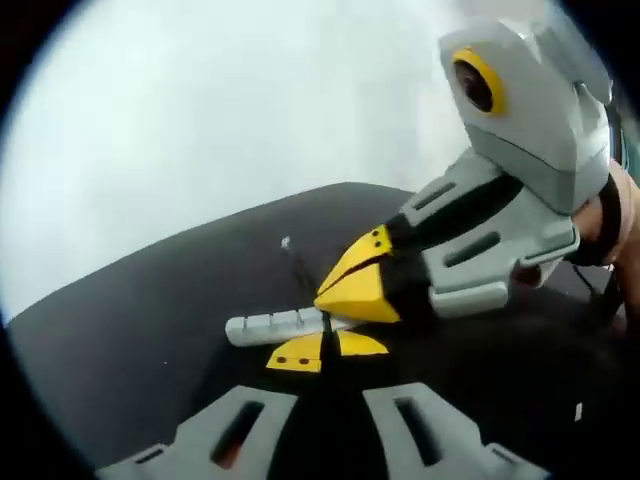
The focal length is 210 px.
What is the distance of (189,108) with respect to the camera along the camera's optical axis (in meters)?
0.221

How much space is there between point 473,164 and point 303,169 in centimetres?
34.3

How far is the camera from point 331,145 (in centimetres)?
41.4

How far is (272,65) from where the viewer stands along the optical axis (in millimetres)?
270

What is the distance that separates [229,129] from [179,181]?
0.112 meters

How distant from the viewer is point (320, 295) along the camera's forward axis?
0.118 meters

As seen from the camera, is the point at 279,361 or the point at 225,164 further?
the point at 225,164

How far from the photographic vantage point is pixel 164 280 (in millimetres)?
169

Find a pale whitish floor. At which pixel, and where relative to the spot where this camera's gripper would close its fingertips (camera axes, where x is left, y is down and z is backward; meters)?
(200, 110), offset (0.185, -0.248, -0.109)

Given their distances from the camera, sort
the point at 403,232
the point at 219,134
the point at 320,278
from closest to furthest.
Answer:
the point at 403,232 < the point at 320,278 < the point at 219,134

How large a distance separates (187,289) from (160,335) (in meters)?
0.056

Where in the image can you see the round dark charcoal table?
(140, 311)

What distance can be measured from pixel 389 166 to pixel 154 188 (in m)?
0.564

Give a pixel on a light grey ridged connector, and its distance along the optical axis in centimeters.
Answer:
(275, 325), 11.7 centimeters

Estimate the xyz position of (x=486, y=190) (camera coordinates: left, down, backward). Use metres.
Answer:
(-0.079, -0.025, -0.079)

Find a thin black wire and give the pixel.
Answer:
(296, 269)

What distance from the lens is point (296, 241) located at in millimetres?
230

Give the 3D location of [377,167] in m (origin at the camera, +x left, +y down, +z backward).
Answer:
(-0.140, -0.196, -0.530)

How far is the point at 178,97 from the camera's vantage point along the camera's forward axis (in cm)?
20.0

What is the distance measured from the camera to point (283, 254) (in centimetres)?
20.8

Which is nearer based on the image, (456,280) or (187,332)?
(456,280)
